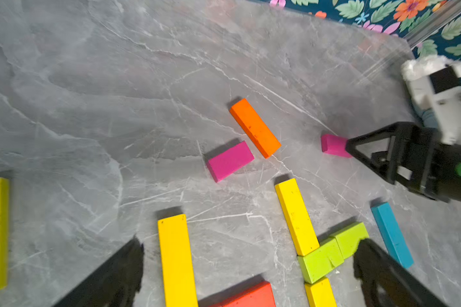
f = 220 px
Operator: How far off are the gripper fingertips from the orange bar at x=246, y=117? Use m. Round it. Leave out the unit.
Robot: 0.24
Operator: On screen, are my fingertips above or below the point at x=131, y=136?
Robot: Below.
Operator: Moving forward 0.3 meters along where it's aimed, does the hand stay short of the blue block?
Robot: Nope.
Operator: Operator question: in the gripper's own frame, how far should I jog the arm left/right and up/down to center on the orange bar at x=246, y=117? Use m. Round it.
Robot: left by 0.01; down by 0.05
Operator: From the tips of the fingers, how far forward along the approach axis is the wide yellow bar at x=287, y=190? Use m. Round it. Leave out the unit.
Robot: 0.17
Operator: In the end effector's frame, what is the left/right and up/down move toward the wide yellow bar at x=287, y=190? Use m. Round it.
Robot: right by 0.05; down by 0.13
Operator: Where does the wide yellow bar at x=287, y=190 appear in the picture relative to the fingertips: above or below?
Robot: Above.
